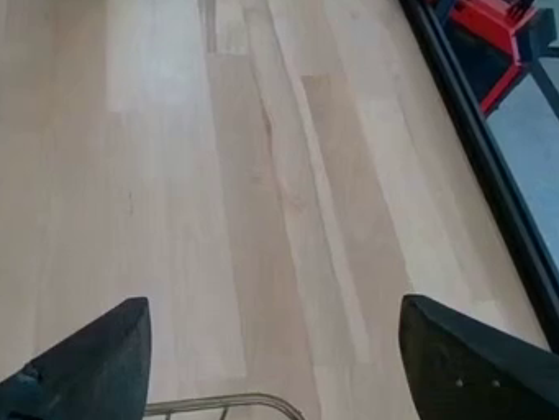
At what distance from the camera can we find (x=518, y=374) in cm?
7.4

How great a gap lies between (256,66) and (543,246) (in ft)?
0.999

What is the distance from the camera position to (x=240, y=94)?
50.6cm

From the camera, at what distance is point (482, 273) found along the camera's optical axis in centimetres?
45.7

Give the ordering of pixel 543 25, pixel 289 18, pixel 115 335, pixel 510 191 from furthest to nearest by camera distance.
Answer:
pixel 543 25 → pixel 289 18 → pixel 510 191 → pixel 115 335

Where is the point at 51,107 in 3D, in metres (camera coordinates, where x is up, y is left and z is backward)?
(0.088, 0.196, -0.442)

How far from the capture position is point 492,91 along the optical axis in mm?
1707

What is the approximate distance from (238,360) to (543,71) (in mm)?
2211

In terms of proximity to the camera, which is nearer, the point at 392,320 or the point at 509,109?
the point at 392,320

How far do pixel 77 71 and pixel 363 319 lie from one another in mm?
329

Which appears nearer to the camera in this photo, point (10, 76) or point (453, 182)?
point (10, 76)

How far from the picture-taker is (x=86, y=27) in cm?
50.8

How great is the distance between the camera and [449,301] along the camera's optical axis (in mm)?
434

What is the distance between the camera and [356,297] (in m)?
0.414

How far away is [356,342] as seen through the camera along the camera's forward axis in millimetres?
393

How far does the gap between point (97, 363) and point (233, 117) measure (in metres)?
0.429

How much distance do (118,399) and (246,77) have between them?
46.8 cm

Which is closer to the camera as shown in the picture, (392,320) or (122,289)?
(122,289)

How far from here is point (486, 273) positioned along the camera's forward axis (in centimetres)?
45.8

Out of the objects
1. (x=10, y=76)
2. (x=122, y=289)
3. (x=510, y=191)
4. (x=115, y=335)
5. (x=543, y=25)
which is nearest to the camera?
(x=115, y=335)

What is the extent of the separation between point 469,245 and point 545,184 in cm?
153.2

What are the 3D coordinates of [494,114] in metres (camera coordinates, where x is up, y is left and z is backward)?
(0.334, -0.743, -1.980)

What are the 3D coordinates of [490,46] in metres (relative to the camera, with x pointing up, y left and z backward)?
(0.462, -0.593, -1.611)
